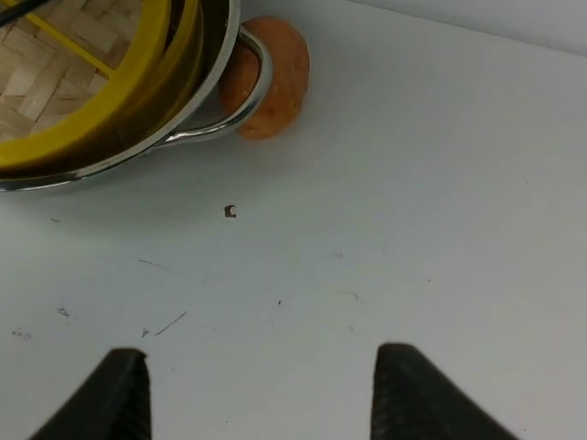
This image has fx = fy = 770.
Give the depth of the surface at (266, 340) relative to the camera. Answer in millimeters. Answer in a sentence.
In this image, the depth of the surface at (266, 340) is roughly 487 millimetres.
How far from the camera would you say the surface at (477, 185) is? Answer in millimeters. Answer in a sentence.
Looking through the camera, the surface at (477, 185) is about 541 millimetres away.
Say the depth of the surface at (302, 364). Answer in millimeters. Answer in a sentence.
From where the picture was taken, the surface at (302, 364) is about 482 millimetres away.
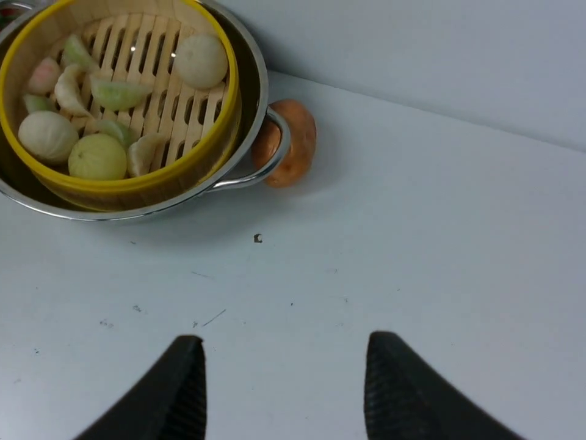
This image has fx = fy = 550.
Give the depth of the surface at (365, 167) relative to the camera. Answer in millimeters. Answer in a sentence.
In this image, the depth of the surface at (365, 167) is roughly 567 millimetres.
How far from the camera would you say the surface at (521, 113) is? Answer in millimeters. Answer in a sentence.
Looking through the camera, the surface at (521, 113) is about 573 millimetres away.
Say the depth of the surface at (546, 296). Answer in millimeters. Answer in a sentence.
From where the picture was taken, the surface at (546, 296) is about 513 millimetres away.
